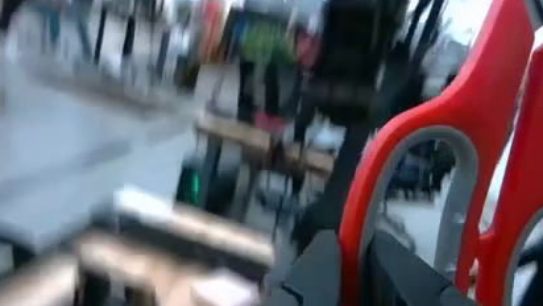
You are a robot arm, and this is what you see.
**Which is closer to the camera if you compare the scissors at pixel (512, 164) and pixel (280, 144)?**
the scissors at pixel (512, 164)

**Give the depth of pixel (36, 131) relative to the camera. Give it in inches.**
138.6 in

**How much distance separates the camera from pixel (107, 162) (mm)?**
3300 mm

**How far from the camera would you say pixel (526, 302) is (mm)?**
627 mm

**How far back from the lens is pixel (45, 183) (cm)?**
273.3 cm

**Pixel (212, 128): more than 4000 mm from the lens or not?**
no

